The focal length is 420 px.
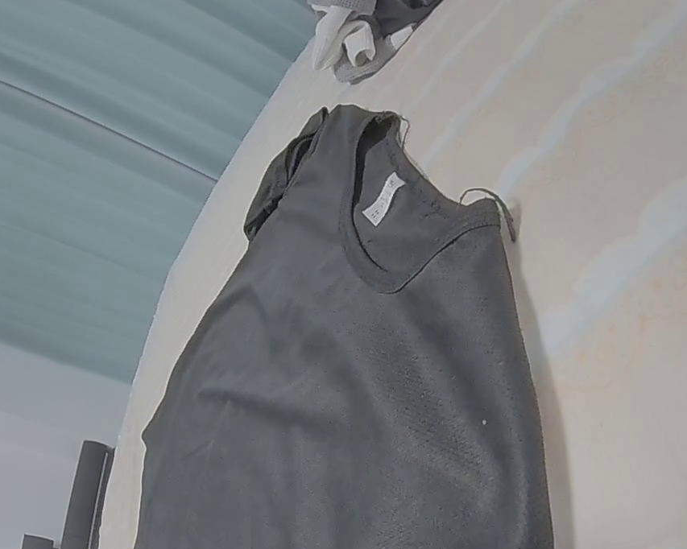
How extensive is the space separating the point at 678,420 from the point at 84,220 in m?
2.313

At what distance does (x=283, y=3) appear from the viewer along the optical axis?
1485 millimetres

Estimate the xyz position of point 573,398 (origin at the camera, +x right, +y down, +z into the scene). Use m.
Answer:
(0.065, 0.033, 0.103)

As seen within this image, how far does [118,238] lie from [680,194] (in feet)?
7.498

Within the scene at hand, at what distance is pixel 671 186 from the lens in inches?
4.15

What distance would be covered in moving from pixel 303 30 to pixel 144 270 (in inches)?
54.90

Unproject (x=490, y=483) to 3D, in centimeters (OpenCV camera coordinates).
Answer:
(4.3, 6.0, 10.7)

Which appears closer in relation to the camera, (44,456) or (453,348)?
(453,348)

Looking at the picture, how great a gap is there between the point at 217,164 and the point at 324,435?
1.840 metres

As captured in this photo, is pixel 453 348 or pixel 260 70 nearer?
pixel 453 348

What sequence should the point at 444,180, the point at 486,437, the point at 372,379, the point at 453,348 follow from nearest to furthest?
the point at 486,437 → the point at 453,348 → the point at 372,379 → the point at 444,180

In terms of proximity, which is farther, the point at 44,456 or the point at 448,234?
the point at 44,456

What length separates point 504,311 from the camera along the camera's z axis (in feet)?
0.440

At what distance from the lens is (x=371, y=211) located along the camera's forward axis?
0.871ft

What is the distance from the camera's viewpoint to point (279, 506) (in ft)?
0.665

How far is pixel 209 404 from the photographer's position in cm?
38.8

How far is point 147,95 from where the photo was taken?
163.3 centimetres

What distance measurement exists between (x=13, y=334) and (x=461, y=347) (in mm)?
2932

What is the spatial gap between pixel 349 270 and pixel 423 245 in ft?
0.219

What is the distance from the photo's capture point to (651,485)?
0.243ft

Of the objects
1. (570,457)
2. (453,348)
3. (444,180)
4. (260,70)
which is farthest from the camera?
(260,70)

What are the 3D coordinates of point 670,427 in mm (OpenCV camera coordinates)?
(79, 33, 77)

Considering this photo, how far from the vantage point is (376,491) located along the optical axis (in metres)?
0.145
